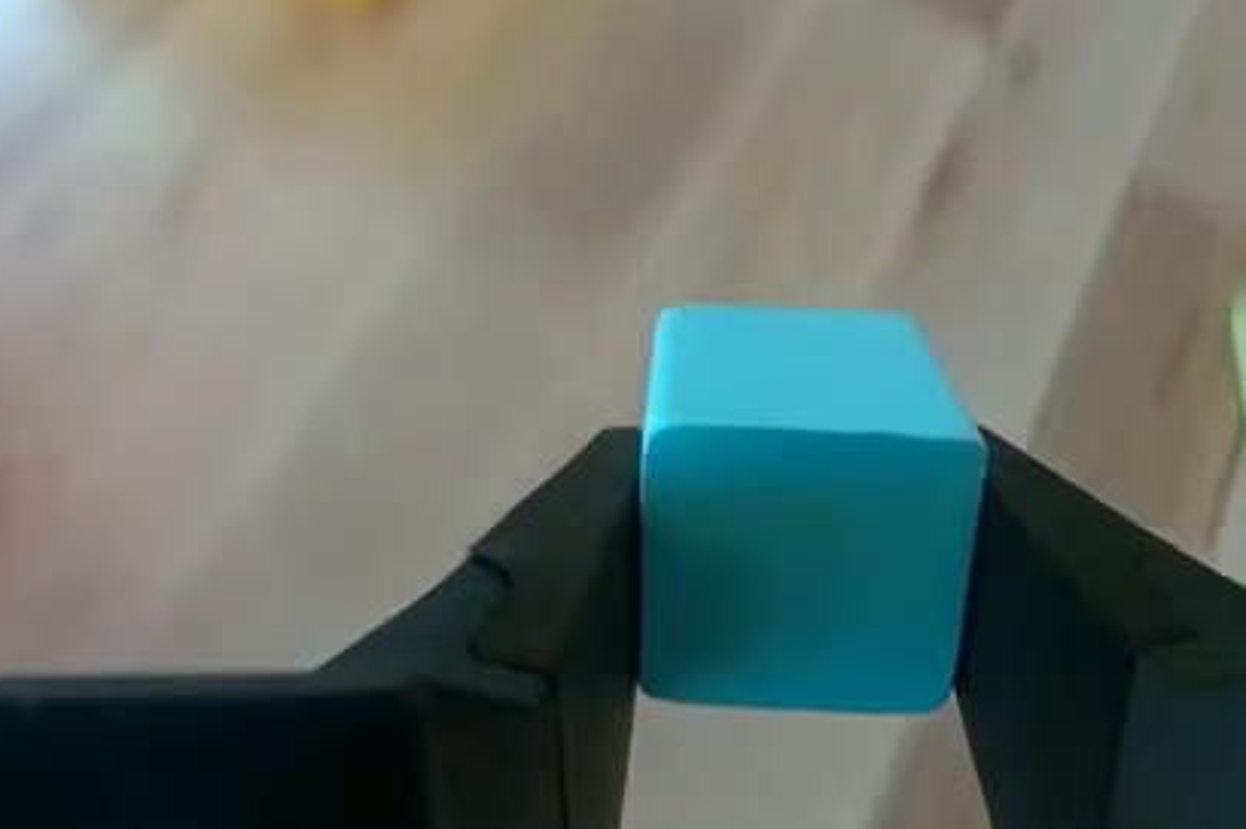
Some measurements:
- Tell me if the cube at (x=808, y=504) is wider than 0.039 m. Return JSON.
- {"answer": false}
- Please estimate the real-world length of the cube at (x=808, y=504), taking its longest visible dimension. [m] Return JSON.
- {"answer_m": 0.04}
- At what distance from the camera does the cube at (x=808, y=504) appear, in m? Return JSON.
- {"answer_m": 0.08}
